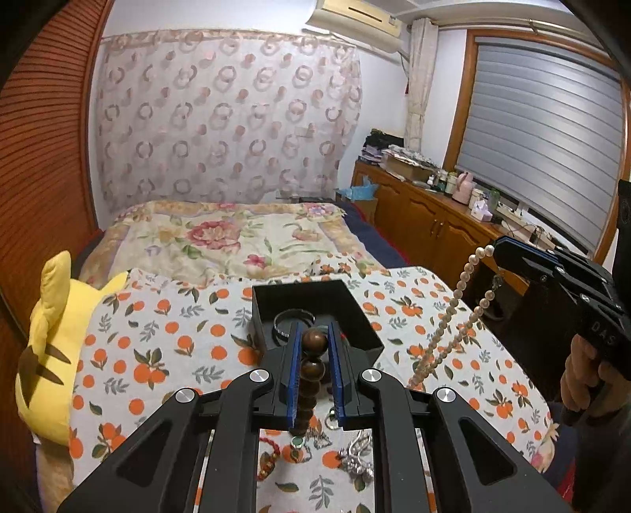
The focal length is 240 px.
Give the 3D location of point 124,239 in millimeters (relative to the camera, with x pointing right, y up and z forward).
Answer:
(-814, 124, 795)

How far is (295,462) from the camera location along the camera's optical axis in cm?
18.2

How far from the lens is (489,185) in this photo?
4.690 ft

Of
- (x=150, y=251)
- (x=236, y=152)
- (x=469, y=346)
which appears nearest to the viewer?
(x=469, y=346)

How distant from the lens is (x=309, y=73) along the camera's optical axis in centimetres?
154.6

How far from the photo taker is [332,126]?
6.210ft

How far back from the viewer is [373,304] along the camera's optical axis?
403mm

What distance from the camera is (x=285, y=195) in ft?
7.107

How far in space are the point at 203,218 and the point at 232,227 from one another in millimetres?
188

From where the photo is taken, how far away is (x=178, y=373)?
0.763 feet

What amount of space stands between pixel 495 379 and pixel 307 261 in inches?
31.50

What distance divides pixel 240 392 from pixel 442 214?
5.453ft

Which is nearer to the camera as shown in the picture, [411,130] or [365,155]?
[411,130]

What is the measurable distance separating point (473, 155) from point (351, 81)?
1.233 metres

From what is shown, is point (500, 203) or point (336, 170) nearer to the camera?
point (500, 203)

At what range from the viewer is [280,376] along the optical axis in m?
0.082

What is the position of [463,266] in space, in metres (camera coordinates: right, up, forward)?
(0.920, 0.012, 1.307)

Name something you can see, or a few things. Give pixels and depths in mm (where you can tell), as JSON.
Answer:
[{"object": "red cord bracelet", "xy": [268, 462]}, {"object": "silver bangle", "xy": [294, 314]}, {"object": "black open box", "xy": [315, 311], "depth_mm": 355}, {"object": "brown wooden bead bracelet", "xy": [311, 371]}, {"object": "wooden cabinet", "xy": [429, 229], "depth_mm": 1530}, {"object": "yellow plush toy", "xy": [47, 347]}]
